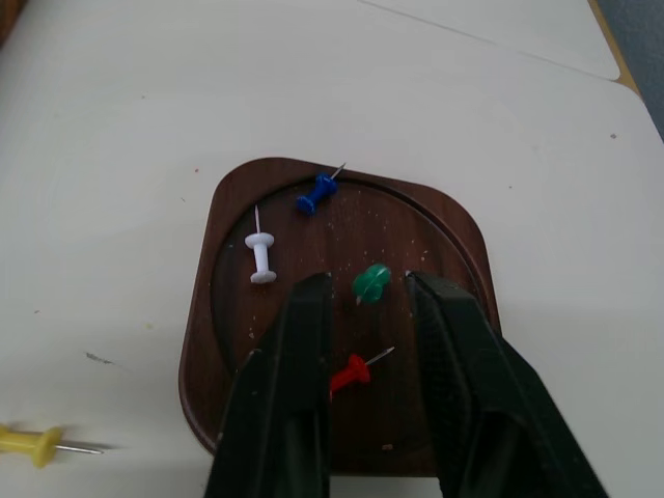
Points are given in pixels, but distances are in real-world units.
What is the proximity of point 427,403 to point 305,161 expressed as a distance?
0.309ft

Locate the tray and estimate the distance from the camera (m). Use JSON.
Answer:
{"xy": [233, 209], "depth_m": 0.127}

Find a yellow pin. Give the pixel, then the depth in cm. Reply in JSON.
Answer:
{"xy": [26, 443], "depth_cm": 9.2}

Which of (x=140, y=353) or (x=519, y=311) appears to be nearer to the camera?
(x=140, y=353)

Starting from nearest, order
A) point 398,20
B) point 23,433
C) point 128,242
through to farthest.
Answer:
point 23,433, point 128,242, point 398,20

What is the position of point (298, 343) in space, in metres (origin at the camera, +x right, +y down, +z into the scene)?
(-0.004, 0.016, 0.068)

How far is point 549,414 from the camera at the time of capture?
0.197 feet

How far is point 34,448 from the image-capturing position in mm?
91

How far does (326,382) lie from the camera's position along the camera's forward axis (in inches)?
2.45

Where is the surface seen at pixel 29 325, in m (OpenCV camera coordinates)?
(-0.075, 0.019, 0.102)

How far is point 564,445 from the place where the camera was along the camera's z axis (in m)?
0.058

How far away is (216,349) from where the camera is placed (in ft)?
0.352

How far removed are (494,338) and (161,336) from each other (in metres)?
0.086

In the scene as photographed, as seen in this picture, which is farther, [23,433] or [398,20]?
[398,20]

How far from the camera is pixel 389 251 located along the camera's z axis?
141mm

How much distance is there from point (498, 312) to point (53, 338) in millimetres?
140

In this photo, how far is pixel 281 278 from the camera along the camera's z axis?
124mm

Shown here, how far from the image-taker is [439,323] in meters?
0.073

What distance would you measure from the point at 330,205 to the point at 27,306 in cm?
9.2
